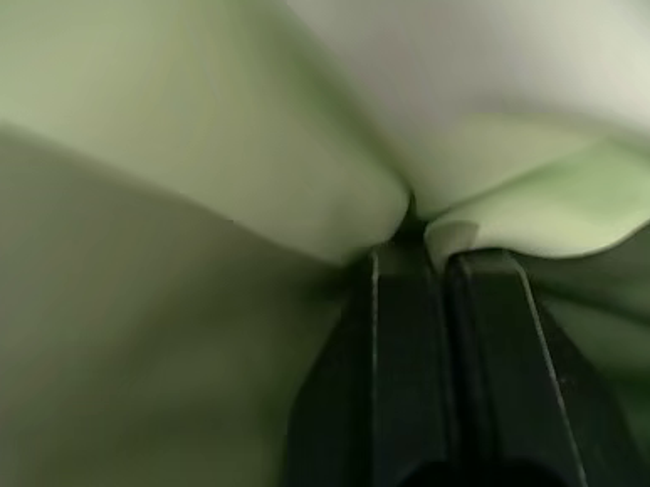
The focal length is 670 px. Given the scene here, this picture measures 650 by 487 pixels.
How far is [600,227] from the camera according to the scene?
0.079 m

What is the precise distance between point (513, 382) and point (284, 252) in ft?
0.105

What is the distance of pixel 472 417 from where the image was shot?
0.062m

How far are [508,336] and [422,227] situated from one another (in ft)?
0.064

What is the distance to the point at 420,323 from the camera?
0.235 feet

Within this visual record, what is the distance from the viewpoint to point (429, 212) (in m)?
0.081

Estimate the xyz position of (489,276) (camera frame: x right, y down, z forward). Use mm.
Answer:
(18, 4, 73)

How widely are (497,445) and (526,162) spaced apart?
34 millimetres

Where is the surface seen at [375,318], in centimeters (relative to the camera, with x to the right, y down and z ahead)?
(0.6, 0.8, 7.3)

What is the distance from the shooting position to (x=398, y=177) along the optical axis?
0.083m

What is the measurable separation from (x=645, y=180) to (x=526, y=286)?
1.9 centimetres

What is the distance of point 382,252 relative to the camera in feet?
0.252

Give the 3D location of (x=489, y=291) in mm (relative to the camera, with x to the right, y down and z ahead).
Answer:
(18, 5, 72)

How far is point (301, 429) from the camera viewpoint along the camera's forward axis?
0.206ft

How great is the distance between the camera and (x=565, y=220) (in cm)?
7.8

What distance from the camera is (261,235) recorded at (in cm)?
8.1
